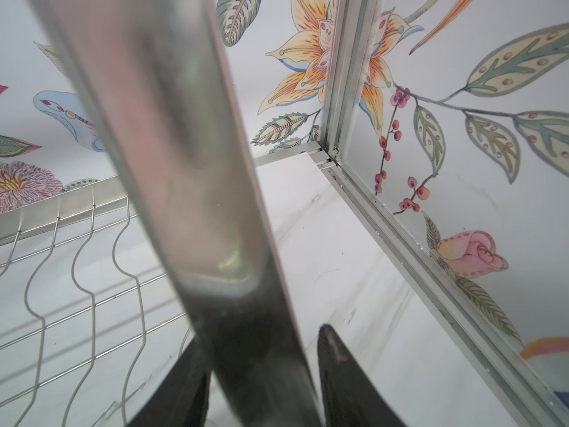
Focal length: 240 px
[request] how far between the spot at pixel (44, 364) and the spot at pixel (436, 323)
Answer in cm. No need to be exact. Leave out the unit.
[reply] 36
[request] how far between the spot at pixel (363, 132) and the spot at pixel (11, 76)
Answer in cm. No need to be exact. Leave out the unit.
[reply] 44
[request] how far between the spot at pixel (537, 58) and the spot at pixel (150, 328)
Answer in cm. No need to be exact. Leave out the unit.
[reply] 38
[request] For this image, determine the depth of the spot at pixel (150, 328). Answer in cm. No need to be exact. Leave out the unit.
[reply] 22
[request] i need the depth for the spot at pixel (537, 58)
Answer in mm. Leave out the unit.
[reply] 187
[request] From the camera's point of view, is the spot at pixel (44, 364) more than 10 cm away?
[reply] Yes
